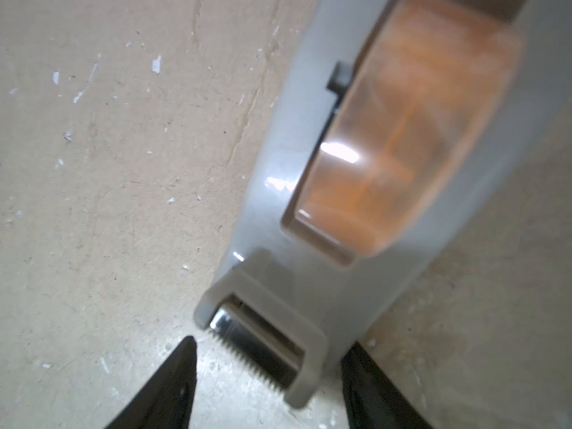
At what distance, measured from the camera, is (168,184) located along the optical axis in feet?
0.382

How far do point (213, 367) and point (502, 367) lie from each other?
113 mm

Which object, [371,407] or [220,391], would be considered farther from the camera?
[220,391]

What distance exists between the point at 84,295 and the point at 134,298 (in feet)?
0.112

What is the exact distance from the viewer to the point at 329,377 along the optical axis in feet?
0.328

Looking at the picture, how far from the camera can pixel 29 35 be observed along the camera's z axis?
13.7cm

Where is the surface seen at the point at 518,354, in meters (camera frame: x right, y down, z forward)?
(0.080, 0.045, 0.090)

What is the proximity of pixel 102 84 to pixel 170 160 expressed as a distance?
6.2cm

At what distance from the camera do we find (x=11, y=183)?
138 millimetres

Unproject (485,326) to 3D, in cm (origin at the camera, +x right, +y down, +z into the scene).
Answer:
(7.0, 3.7, 9.2)

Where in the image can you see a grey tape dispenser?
(292, 207)

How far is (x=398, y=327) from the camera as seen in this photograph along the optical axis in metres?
0.097

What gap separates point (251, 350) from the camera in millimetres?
63

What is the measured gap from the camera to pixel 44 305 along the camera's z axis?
13.1cm

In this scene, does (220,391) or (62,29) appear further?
(62,29)

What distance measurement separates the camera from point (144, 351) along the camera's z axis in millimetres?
118

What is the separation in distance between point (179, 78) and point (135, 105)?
1.13 inches
